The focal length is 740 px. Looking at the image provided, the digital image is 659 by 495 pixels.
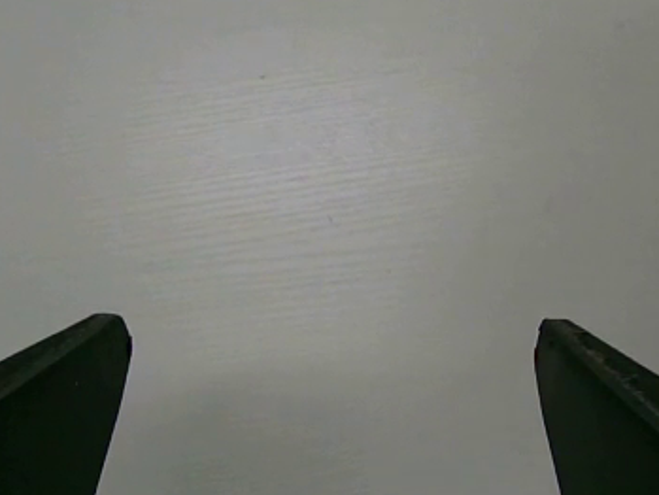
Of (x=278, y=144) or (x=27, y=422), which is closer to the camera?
(x=27, y=422)

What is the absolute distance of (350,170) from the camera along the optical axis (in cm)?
39.9

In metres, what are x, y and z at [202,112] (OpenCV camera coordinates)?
(-0.067, -0.071, 0.396)

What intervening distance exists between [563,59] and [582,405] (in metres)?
0.34

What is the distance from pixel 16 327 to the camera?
370 millimetres

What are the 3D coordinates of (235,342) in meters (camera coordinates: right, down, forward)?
(-0.048, 0.049, 0.379)

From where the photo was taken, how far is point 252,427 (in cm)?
37.4

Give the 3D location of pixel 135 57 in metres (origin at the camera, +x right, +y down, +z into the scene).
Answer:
(-0.103, -0.101, 0.397)

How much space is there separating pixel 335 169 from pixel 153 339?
0.13 metres

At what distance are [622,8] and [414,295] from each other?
214 millimetres

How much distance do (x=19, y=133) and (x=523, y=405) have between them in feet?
0.98

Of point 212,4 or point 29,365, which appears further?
point 212,4

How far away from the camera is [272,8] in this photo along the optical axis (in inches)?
16.09

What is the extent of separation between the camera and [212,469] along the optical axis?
36.9cm

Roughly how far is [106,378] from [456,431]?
273 mm

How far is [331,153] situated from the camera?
0.40m

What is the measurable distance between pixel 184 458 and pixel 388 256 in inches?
5.74

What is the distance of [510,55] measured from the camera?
0.42 m

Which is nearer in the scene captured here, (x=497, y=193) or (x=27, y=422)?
(x=27, y=422)

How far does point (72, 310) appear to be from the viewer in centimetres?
37.4

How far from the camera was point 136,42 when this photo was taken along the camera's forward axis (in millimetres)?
398
